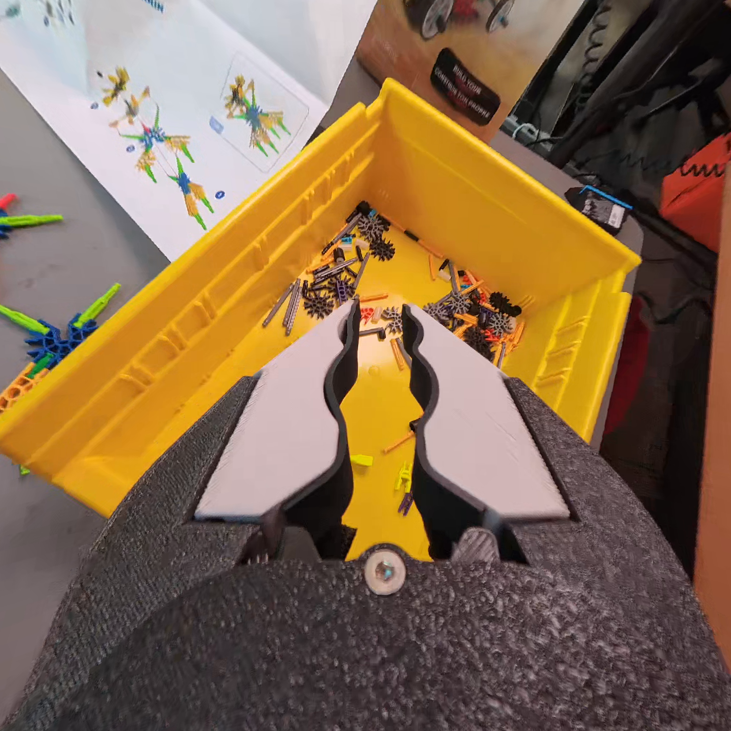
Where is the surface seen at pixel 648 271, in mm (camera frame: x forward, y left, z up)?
(1425, -1208, 408)

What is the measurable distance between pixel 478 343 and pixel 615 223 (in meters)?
0.225

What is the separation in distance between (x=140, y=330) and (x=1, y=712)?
0.643 feet

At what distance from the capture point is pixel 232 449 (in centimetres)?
7.8

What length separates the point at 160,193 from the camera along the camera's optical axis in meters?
0.250

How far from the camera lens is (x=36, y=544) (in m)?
0.208

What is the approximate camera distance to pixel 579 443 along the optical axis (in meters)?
0.076

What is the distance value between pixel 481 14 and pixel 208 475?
14.44 inches

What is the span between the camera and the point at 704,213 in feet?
4.698

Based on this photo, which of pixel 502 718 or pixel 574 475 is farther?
pixel 574 475

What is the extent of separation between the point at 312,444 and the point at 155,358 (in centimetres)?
14.1

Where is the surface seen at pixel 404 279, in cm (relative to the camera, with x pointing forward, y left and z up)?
(30.1, -3.4, 7.6)

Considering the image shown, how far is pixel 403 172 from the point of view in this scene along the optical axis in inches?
10.57

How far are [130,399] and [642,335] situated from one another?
1166mm

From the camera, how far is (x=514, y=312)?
0.307 metres

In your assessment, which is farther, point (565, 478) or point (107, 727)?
point (565, 478)

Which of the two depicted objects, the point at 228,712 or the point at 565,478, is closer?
the point at 228,712

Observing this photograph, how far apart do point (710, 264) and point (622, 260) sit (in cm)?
196.4

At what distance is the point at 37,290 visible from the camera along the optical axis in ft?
0.791

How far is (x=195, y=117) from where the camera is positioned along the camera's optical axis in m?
0.254

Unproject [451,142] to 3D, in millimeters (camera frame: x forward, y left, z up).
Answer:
(232, -60, 154)
